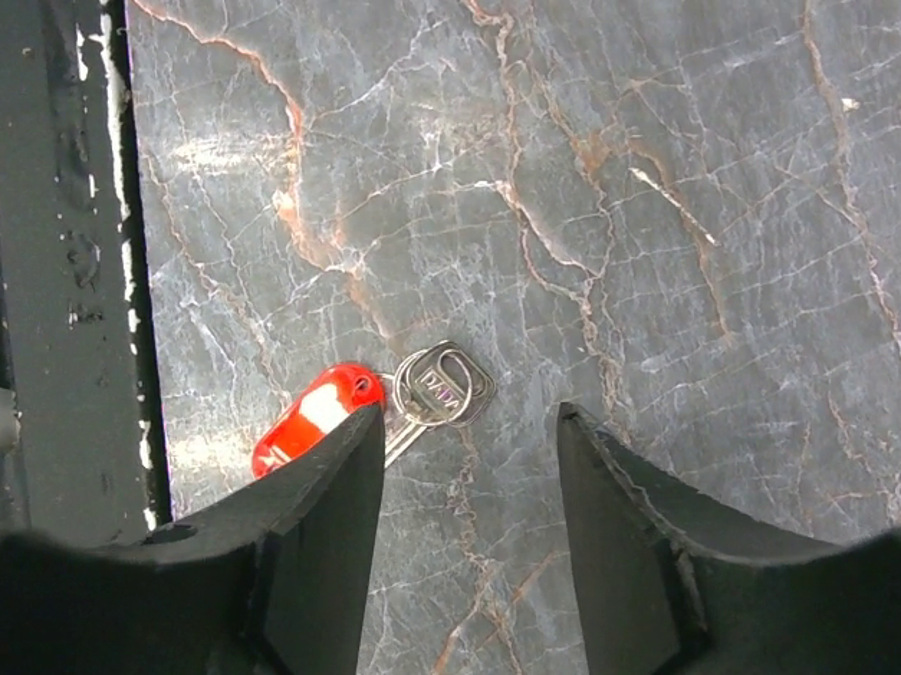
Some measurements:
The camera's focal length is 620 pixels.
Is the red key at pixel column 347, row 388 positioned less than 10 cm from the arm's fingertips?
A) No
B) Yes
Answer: B
